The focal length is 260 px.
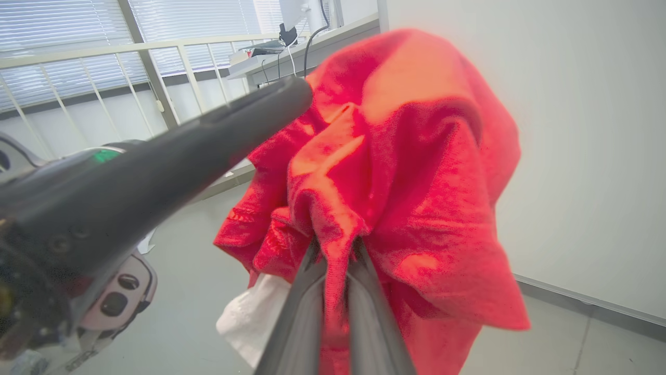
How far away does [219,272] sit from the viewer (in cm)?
114.9

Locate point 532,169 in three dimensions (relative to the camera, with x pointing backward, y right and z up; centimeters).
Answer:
(-55.0, 43.7, 8.5)

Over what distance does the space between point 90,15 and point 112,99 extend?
0.567 metres

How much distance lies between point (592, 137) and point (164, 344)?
4.161ft

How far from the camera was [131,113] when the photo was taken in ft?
6.472

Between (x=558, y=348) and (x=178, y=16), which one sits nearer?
(x=558, y=348)

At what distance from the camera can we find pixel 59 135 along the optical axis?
1455 mm

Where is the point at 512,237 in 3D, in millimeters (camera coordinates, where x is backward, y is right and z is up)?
(-644, 459, -74)

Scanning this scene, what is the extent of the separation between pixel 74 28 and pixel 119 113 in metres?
0.580

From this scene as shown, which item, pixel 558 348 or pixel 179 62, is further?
pixel 179 62

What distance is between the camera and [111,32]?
1785 millimetres

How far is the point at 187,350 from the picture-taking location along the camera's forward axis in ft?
2.643

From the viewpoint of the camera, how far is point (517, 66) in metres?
0.488

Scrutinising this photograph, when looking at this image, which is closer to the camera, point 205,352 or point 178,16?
point 205,352

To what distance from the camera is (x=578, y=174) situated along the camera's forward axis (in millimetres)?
496

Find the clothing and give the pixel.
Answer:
(416, 157)

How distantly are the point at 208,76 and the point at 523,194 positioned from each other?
2524 millimetres

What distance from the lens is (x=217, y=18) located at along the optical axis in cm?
221.0
